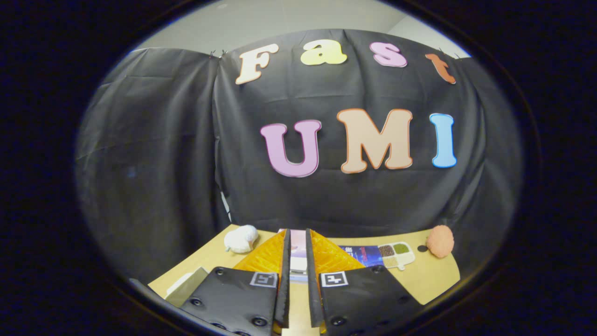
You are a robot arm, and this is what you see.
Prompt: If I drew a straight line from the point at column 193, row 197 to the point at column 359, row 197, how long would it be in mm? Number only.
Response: 920

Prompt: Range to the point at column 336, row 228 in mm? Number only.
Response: 815

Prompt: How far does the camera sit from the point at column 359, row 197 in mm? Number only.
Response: 742

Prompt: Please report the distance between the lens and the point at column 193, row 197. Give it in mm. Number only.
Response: 710

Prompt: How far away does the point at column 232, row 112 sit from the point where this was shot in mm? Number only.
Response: 878

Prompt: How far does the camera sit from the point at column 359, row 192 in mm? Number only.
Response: 737

